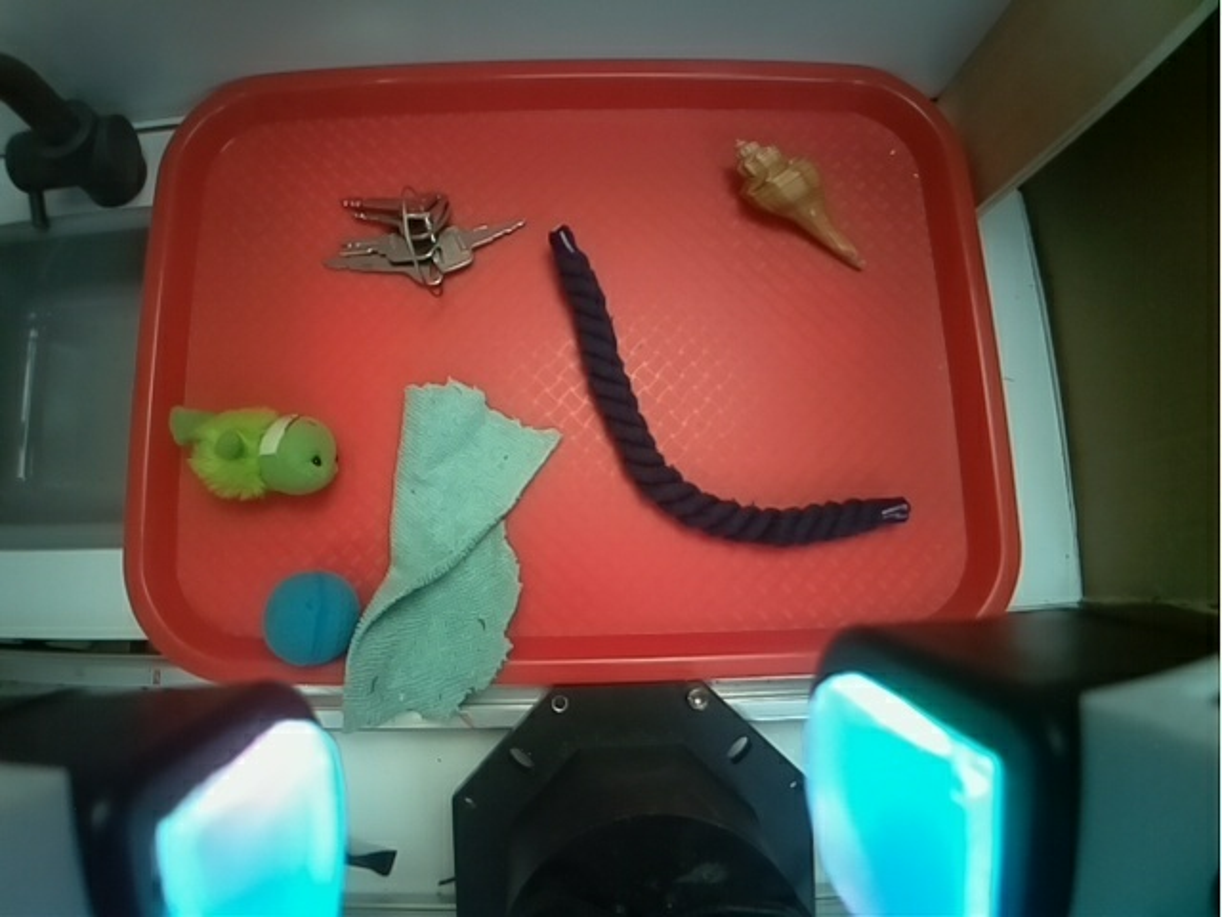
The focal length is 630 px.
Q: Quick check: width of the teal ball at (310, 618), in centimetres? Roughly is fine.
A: 4 cm.
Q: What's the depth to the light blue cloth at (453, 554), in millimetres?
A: 277 mm.
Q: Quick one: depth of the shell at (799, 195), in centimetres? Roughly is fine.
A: 29 cm.
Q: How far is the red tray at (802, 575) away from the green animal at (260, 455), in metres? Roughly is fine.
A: 0.24 m.
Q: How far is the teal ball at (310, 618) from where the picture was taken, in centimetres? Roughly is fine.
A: 26 cm.
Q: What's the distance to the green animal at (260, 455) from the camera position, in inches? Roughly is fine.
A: 10 in.
